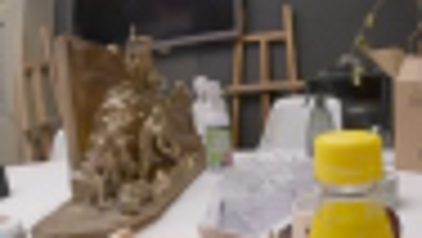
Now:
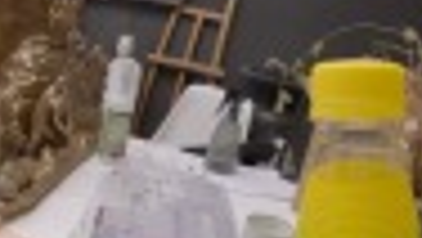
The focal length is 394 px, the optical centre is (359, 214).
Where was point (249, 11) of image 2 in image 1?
[306, 22]
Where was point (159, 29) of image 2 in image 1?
[228, 62]
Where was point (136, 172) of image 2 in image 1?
[248, 172]
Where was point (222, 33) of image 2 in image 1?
[289, 49]
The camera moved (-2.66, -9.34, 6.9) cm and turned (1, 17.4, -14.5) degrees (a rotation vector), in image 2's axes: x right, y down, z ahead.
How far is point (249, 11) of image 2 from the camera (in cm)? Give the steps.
Same point in image 1: (306, 22)
Lens distortion: too large to triangulate
Depth by eye ≈ 215.8 cm
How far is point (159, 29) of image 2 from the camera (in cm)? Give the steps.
Same point in image 1: (228, 62)
Lens distortion: too large to triangulate
Depth by eye ≈ 207.8 cm
